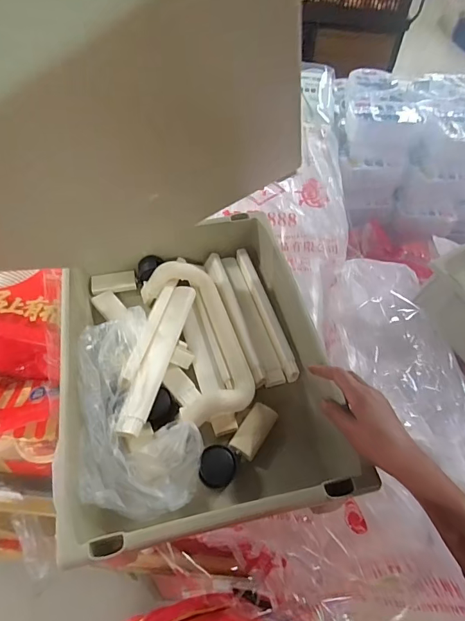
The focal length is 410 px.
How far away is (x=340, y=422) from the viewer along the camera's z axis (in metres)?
0.457

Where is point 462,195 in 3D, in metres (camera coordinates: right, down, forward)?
(0.608, -0.306, 1.094)

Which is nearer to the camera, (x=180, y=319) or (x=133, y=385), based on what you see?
(x=133, y=385)

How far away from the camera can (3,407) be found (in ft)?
2.157

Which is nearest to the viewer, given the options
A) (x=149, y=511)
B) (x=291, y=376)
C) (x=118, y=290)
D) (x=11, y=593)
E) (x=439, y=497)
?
(x=439, y=497)

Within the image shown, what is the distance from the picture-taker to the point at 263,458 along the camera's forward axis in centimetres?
54.0

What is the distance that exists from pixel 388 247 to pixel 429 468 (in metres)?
0.768

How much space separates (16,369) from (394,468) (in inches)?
23.56

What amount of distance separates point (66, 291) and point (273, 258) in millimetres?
313

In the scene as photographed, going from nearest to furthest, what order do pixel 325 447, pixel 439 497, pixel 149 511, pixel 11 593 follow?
pixel 439 497 < pixel 149 511 < pixel 325 447 < pixel 11 593

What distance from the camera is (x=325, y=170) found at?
3.123ft

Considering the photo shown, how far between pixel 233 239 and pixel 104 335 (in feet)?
0.898

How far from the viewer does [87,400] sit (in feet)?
1.670

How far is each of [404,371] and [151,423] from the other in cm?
37.1

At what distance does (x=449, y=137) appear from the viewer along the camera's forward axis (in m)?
0.972

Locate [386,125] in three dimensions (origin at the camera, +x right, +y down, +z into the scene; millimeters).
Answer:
(370, -445, 992)

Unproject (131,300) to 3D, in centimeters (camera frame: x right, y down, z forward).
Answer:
(-17.1, -1.7, 70.0)

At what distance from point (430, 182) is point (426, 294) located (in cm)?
51.2

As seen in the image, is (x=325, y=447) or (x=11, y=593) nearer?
(x=325, y=447)

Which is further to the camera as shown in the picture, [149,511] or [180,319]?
[180,319]

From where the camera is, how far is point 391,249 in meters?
1.070

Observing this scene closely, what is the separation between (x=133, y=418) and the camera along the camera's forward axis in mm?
508

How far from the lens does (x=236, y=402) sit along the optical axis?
1.728 feet
